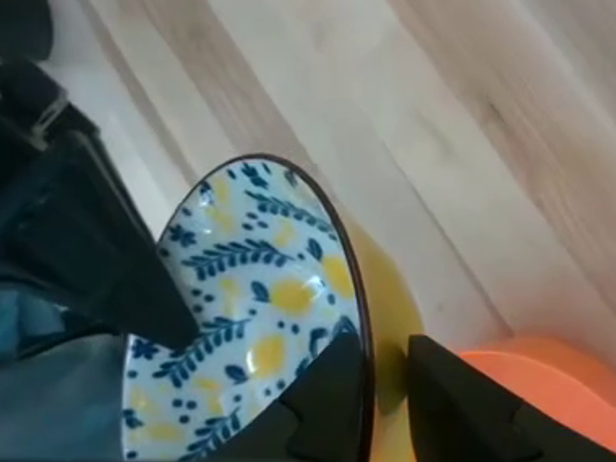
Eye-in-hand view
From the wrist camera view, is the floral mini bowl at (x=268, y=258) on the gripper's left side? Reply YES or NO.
YES
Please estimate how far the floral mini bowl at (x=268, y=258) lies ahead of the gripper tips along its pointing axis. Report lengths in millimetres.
About 53 millimetres
